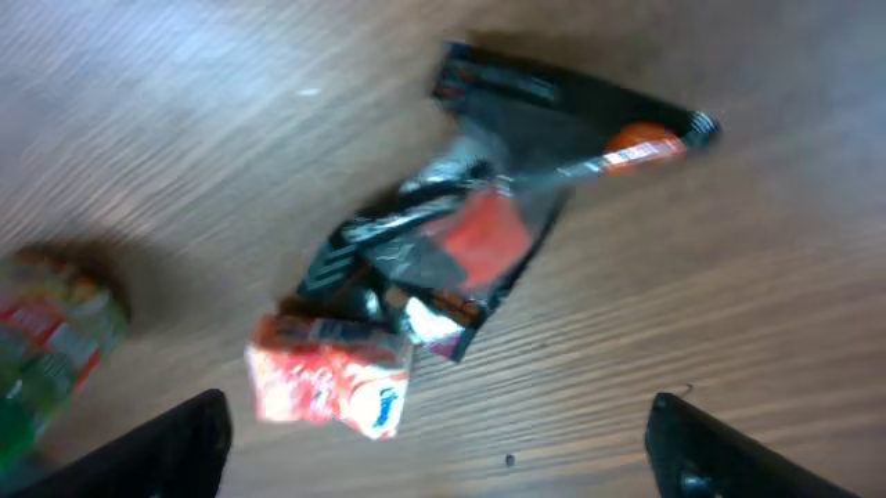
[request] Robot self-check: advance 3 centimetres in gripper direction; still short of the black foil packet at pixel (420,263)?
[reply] Yes
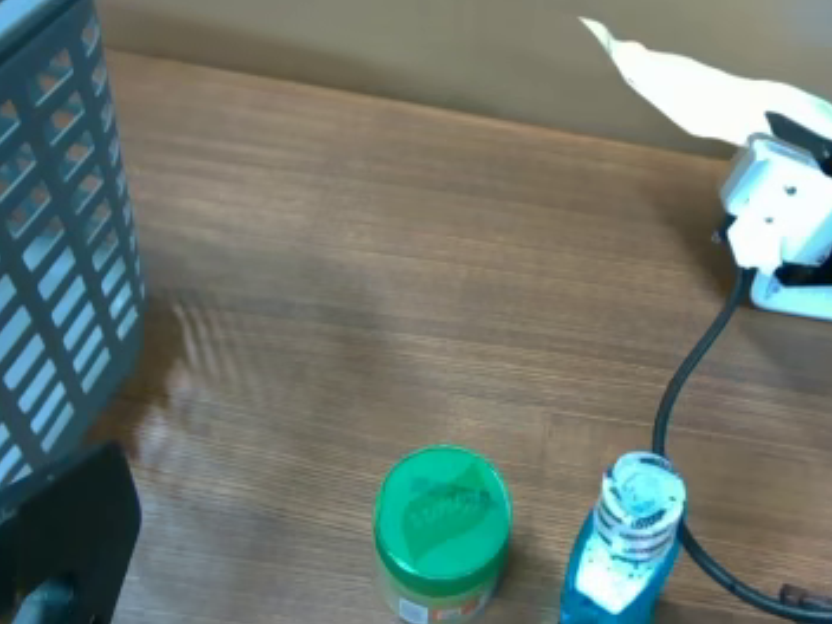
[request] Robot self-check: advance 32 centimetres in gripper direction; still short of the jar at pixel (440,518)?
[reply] No
